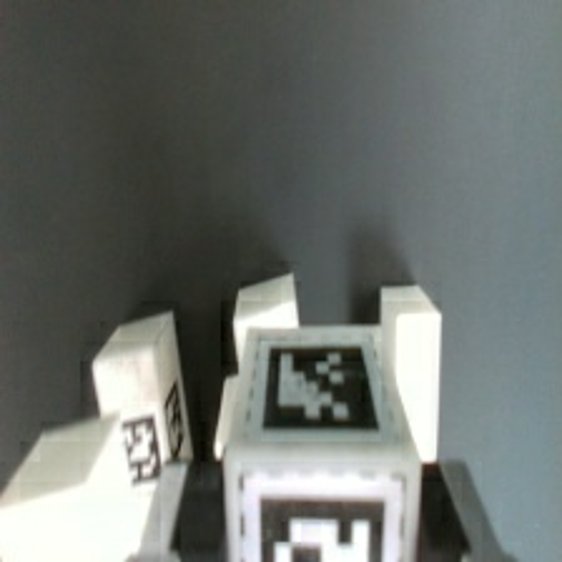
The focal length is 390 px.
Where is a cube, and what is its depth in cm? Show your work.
Position in the image: (136, 375)
Endpoints: (98, 407), (184, 394)
Apparent size = sqrt((184 - 98)**2 + (407 - 394)**2) = 87 px
Physical size ~ 4.4 cm
Distance = focal length * physical size / apparent size = 390 * 4.4 / 87 = 19.7 cm
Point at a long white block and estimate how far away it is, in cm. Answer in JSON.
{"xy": [410, 322], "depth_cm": 19.1}
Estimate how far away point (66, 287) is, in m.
0.21
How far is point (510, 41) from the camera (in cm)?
20.4
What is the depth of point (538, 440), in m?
0.23
